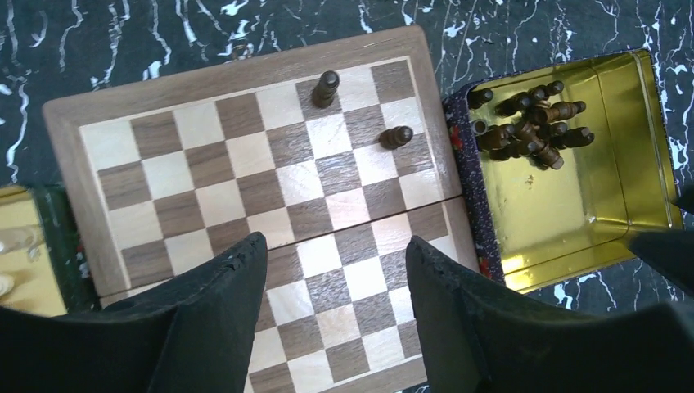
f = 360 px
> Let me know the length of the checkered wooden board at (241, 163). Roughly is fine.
247 millimeters
